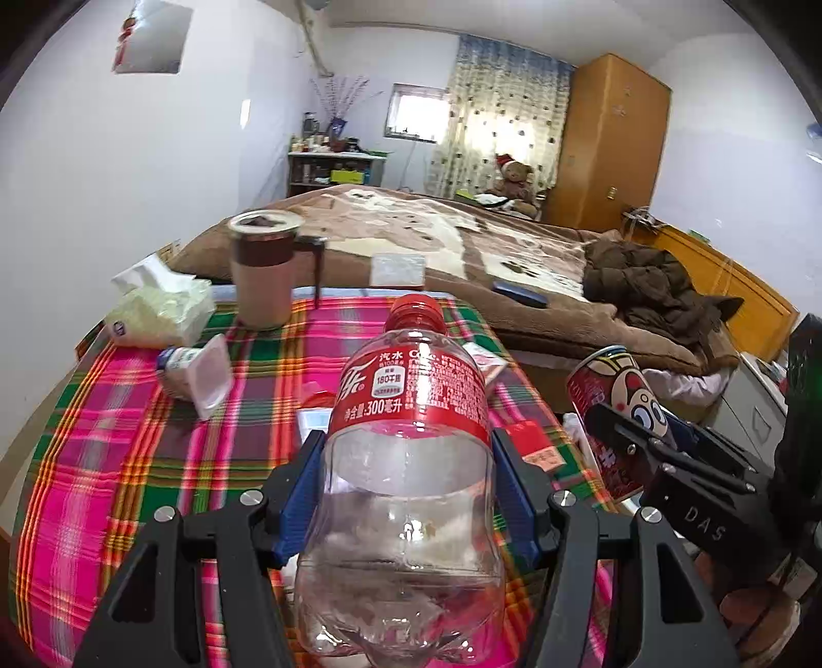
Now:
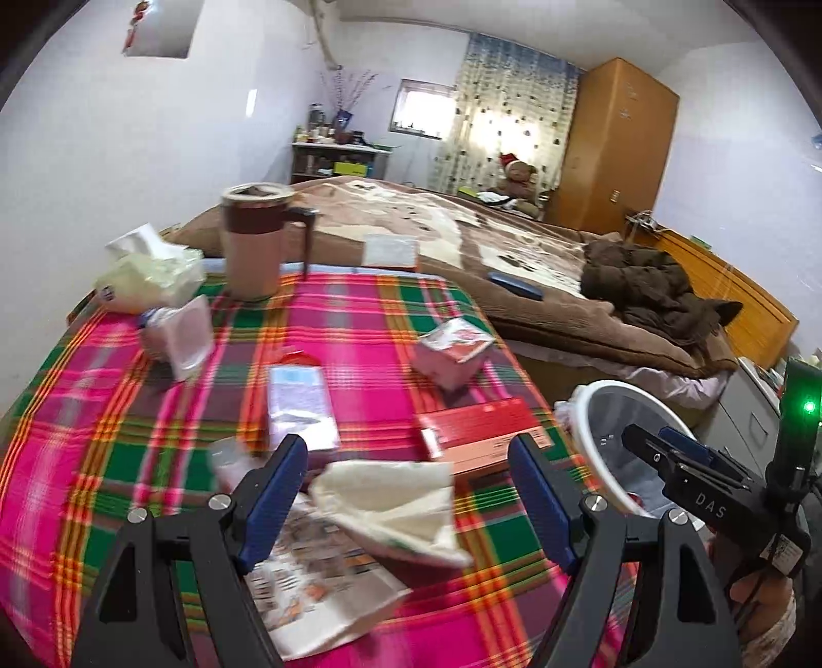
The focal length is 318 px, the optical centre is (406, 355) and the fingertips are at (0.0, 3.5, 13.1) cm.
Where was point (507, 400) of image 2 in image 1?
[522, 422]
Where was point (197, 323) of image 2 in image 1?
[216, 362]
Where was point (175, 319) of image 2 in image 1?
[196, 361]
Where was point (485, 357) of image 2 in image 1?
[499, 379]
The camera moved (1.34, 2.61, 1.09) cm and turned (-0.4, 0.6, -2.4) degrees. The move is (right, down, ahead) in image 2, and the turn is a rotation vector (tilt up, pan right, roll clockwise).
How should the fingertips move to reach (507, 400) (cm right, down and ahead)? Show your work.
Match in image 1: (522, 422)
Lens distortion: too large to triangulate
Depth ≈ 27.4 cm
Right of the camera ≈ 9.1 cm
Down from the camera ≈ 4.0 cm
Offset = (right, down, depth) − fingertips = (9.1, 4.0, 27.4) − (0.0, 3.5, 13.1) = (9.1, 0.5, 14.3) cm
Between the fingers? no
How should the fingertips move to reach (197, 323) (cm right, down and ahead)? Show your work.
Match in image 1: (216, 362)
Lens distortion: too large to triangulate
Depth ≈ 24.0 cm
Right of the camera ≈ -18.9 cm
Down from the camera ≈ -2.9 cm
Offset = (right, down, depth) − fingertips = (-18.9, -2.9, 24.0) − (0.0, 3.5, 13.1) = (-18.9, -6.4, 10.9) cm
Between the fingers? no
